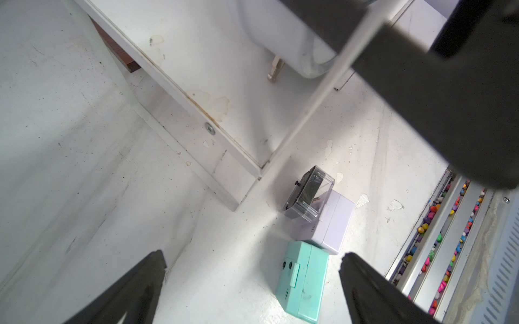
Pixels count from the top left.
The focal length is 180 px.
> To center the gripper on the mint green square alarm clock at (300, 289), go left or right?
Right
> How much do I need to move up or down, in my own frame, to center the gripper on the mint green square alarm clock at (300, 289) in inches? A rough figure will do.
4 inches down
